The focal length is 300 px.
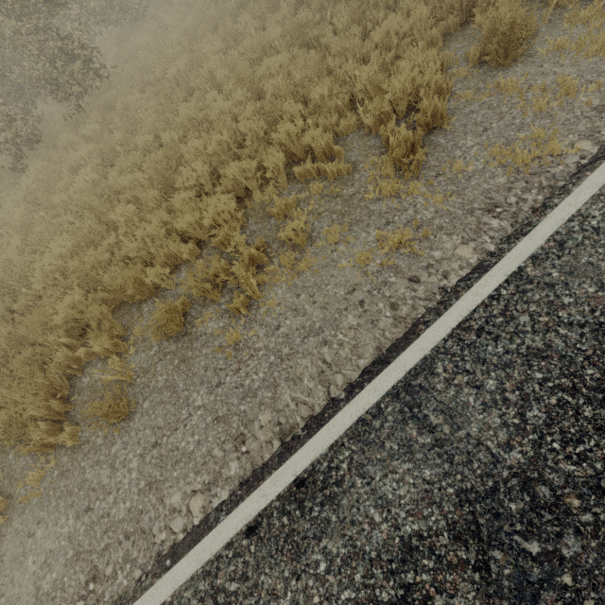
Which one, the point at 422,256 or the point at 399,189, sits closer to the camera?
the point at 422,256

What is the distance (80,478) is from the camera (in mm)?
3691

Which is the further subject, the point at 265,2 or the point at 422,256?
the point at 265,2

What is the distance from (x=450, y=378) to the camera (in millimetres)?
2736

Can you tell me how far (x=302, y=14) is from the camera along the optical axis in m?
7.34

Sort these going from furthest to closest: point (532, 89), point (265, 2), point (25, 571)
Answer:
point (265, 2)
point (532, 89)
point (25, 571)

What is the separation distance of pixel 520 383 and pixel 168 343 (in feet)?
13.5

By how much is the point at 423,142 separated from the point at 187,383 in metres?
4.80

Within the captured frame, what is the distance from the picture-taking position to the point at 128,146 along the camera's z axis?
757cm

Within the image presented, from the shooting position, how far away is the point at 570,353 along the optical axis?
251 cm

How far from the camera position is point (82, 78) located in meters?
9.31

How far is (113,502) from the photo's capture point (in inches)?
134

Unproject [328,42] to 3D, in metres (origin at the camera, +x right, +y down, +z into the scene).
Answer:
(0.61, -6.08, 7.07)

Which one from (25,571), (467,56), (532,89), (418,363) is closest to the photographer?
(418,363)

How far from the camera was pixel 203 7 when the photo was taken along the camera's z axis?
11.2 m

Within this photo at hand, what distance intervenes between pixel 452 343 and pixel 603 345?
110 centimetres

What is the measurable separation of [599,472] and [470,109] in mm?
4791

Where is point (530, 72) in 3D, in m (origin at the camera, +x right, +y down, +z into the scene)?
(3.40, -3.43, 4.51)

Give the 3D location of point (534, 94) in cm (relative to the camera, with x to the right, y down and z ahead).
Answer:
(329, -295, 429)

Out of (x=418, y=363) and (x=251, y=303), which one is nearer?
(x=418, y=363)

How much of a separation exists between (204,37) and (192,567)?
44.1 feet

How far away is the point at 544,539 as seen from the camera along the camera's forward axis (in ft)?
6.68

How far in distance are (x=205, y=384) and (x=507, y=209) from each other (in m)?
4.16
